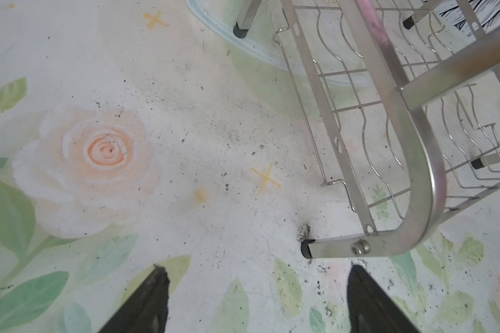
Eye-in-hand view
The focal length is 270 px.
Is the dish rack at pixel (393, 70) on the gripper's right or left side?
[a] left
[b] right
b
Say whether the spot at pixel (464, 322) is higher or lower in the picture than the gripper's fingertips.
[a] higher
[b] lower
b
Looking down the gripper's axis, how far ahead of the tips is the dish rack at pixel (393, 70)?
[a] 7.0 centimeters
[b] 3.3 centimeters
a
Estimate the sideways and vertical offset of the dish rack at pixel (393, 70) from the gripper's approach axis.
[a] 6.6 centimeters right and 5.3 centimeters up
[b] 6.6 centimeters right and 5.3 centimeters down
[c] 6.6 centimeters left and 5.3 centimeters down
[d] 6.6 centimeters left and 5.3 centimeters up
a
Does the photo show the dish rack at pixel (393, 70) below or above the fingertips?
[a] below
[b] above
b
